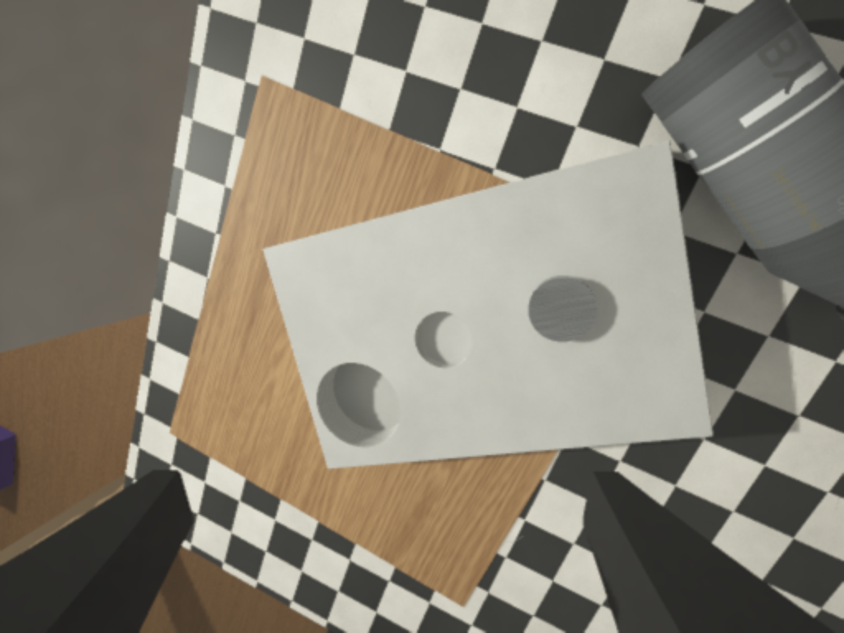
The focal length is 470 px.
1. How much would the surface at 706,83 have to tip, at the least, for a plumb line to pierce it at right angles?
31°
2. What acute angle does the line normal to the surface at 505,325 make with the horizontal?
90°
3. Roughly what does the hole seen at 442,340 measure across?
0.031m
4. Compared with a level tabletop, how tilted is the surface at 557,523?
0°
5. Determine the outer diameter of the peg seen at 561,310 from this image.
0.031m
